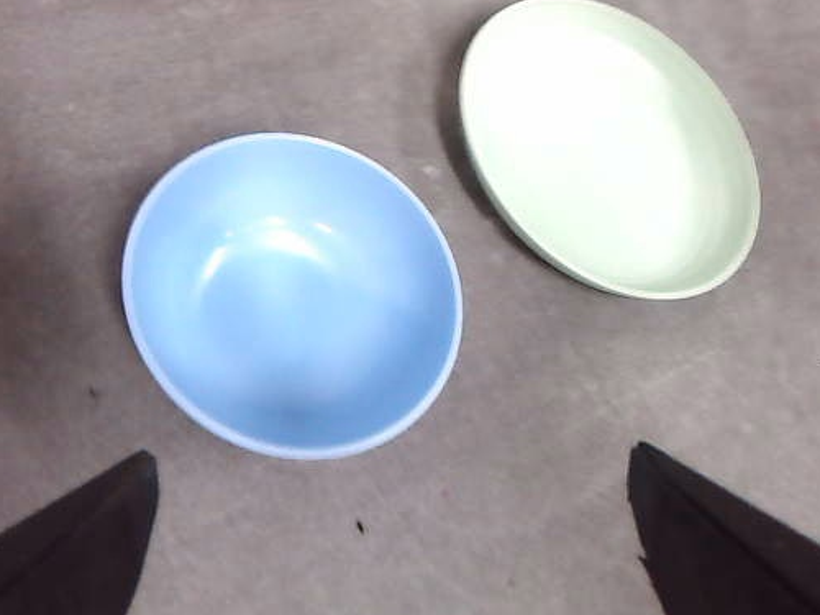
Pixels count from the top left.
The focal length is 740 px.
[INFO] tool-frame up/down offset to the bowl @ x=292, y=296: Down: 5.0 cm
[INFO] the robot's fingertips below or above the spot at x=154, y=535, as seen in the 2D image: Above
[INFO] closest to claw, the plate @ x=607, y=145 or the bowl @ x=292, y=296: The bowl
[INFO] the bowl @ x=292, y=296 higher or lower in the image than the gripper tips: Higher
